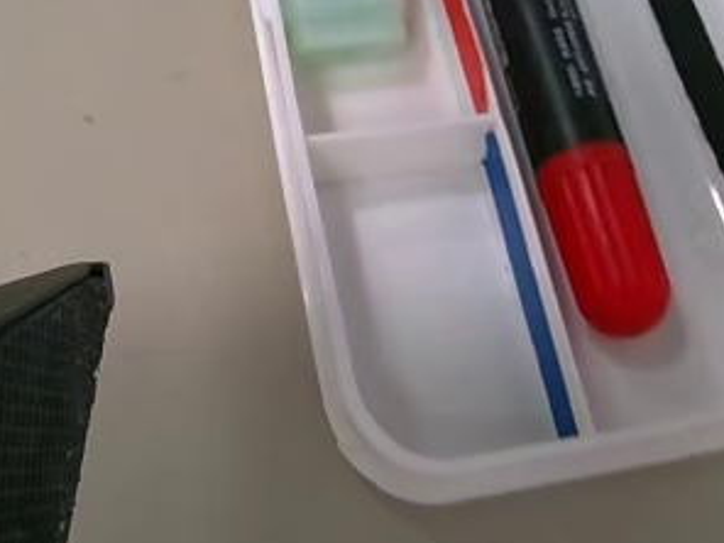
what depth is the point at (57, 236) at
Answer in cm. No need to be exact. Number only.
19
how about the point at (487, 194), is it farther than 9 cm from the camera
yes
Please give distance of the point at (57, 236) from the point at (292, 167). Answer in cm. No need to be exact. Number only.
5
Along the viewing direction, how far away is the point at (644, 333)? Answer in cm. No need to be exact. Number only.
18
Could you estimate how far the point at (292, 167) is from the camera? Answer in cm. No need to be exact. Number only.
19
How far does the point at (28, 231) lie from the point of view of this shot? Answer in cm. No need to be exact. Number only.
19
